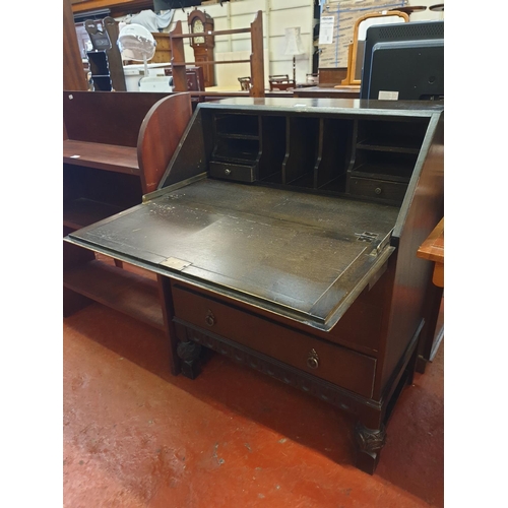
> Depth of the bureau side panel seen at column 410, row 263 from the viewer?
1.41 m
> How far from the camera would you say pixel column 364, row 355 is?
1.40 m
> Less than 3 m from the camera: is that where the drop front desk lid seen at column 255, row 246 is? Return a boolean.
true
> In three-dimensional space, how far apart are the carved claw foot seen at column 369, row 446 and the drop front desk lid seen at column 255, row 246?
0.63 m
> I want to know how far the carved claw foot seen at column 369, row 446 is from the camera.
1.48 m
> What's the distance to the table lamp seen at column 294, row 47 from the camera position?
4.85 m
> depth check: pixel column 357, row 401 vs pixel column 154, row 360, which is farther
pixel column 154, row 360
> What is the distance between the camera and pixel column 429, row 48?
1.57 m
